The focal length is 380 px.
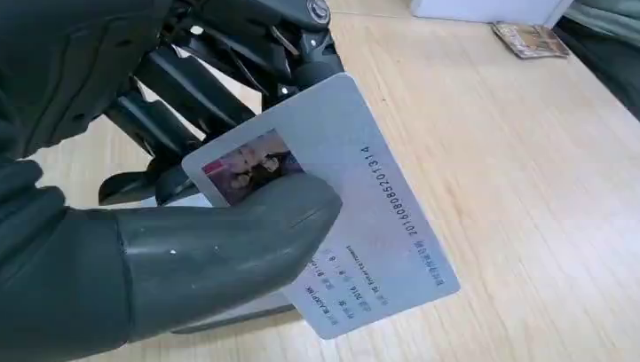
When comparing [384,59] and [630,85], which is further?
[630,85]

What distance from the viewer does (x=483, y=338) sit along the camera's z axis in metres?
0.212

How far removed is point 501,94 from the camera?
36.7cm

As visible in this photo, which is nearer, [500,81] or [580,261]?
[580,261]

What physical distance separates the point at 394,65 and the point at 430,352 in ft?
0.825

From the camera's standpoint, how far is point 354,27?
14.91 inches

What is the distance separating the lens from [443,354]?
0.659 ft

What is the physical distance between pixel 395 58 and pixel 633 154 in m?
0.238

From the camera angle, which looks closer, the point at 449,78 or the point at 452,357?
the point at 452,357

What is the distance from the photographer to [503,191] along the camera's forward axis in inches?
11.35

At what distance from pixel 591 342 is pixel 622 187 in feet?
0.536

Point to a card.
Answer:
(355, 209)

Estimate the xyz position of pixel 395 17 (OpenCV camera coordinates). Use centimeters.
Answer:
(8.0, -17.3, 41.3)

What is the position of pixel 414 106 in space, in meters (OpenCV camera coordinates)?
(0.079, -0.063, 0.324)

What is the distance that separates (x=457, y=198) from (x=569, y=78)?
0.254 m

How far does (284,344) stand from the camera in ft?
0.608

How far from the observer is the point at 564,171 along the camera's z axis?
32.0 centimetres

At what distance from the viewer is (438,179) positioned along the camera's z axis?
0.914 ft
